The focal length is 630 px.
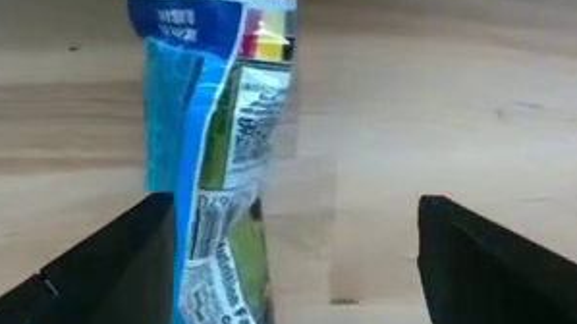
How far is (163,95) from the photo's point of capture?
0.141 m

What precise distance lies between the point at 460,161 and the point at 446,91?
0.021 metres

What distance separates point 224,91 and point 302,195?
5.1 cm

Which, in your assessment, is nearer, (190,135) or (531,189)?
(190,135)

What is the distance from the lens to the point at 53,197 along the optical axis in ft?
0.526

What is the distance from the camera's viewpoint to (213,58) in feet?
0.436

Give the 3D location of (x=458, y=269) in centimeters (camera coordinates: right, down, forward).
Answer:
(2.3, 1.5, 9.1)

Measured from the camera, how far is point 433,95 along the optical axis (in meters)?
0.173

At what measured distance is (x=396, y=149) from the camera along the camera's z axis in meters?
0.176

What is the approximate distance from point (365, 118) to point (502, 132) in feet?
0.134

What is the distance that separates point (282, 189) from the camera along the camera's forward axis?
173 millimetres

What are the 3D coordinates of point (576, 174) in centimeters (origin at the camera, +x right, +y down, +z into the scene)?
(8.4, 0.3, 19.0)

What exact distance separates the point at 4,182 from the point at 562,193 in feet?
0.516

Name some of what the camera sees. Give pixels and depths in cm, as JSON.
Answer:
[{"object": "light blue granola bar", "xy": [220, 203], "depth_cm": 14.4}]

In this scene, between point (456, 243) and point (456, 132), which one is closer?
point (456, 243)

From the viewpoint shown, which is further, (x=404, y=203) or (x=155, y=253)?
(x=404, y=203)

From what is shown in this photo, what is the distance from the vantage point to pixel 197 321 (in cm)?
15.3

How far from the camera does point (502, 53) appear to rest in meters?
0.174
